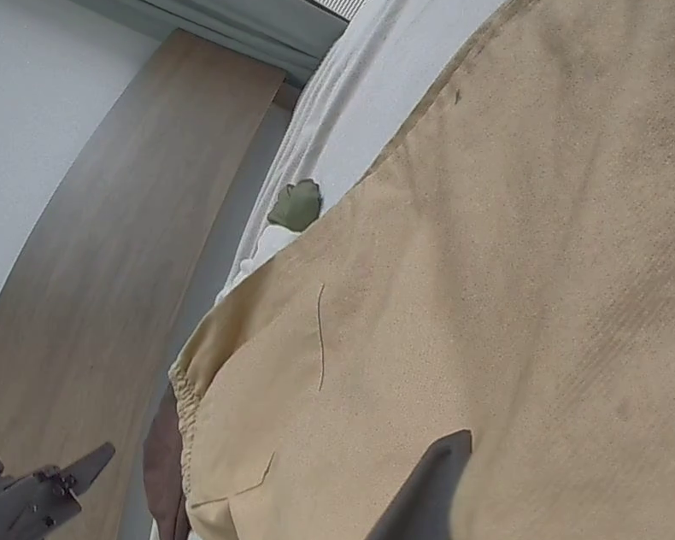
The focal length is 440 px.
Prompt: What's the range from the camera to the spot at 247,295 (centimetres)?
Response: Roughly 39.5 centimeters from the viewpoint.

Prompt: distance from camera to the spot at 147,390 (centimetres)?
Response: I'd estimate 95.2 centimeters.

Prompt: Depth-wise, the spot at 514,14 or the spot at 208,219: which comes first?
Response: The spot at 514,14, it seems.

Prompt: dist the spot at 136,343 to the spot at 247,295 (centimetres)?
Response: Around 70.4 centimeters, point to point.

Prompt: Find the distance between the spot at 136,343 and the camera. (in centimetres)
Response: Depth: 98.1 centimeters.

